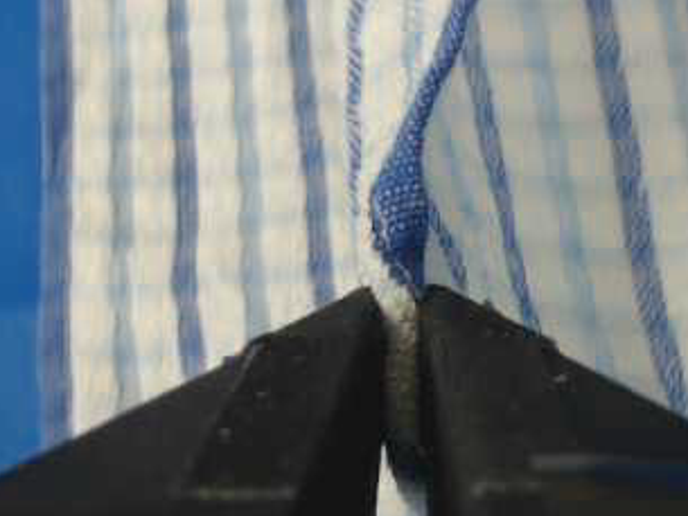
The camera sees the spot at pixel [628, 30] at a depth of 0.286 metres.
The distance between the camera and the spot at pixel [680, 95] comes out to 0.279 metres.
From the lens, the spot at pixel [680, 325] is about 0.260 metres away.
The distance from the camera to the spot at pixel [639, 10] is 0.288 metres.
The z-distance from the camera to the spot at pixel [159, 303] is 0.282 metres.
